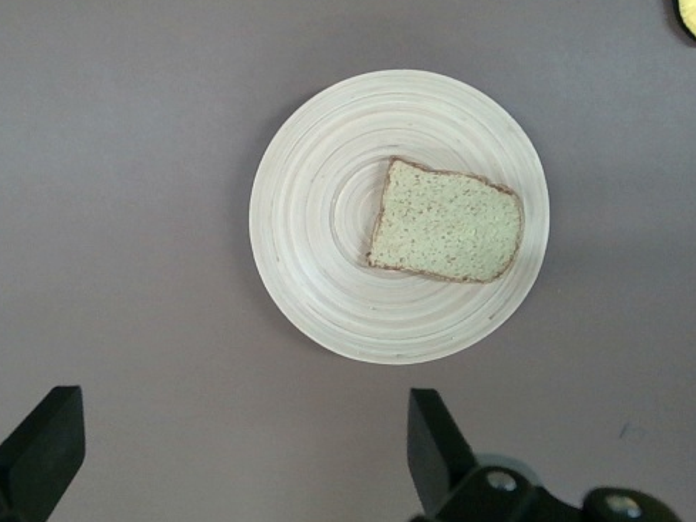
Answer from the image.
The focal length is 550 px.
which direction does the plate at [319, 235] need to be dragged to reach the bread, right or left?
right
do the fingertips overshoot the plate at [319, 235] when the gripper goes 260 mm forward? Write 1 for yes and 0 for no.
0
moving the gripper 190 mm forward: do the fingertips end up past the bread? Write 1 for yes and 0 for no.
0
